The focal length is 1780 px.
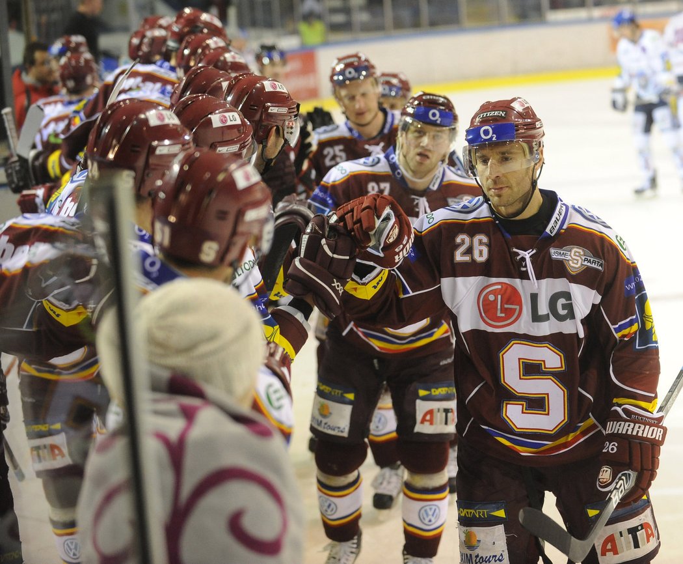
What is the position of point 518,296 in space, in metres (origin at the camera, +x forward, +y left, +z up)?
(4.14, -0.41, -0.03)

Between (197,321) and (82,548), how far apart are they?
345mm

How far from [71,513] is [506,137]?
1.71 m

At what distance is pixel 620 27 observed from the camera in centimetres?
1686

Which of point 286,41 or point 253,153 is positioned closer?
point 253,153

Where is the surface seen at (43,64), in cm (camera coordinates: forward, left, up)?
(1286, 215, 157)

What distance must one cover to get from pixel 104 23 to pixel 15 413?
16.2 m

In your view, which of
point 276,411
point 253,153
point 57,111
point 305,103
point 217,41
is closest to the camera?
point 276,411

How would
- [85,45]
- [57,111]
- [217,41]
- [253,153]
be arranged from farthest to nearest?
1. [85,45]
2. [57,111]
3. [217,41]
4. [253,153]

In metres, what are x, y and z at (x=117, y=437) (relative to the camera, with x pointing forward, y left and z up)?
(2.13, 0.27, -0.19)

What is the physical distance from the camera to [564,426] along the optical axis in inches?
164

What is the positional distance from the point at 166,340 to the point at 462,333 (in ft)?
7.09

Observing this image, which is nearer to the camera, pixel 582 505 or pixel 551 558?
pixel 582 505

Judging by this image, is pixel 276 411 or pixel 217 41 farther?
pixel 217 41

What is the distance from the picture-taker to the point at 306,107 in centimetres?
2850

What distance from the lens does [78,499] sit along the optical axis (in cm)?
265

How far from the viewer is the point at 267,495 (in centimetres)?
213

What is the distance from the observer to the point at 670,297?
10.6m

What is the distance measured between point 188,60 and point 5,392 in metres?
4.55

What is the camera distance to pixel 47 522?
11.4 feet

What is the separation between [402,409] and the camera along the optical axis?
583 centimetres

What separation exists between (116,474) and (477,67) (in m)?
30.2

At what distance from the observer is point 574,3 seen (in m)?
32.2
